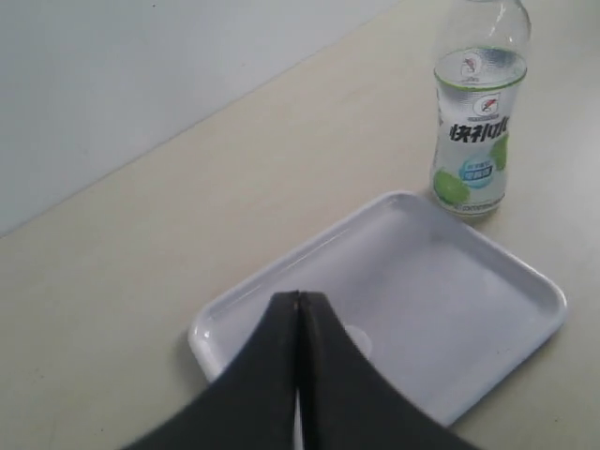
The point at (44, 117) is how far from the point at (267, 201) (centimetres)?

27.6 centimetres

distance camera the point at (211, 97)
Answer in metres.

0.678 metres

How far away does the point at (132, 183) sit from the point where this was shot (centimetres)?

60.6 centimetres

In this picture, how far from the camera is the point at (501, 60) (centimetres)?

33.9 centimetres

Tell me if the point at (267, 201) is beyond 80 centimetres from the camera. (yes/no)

no

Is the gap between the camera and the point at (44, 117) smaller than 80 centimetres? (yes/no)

yes

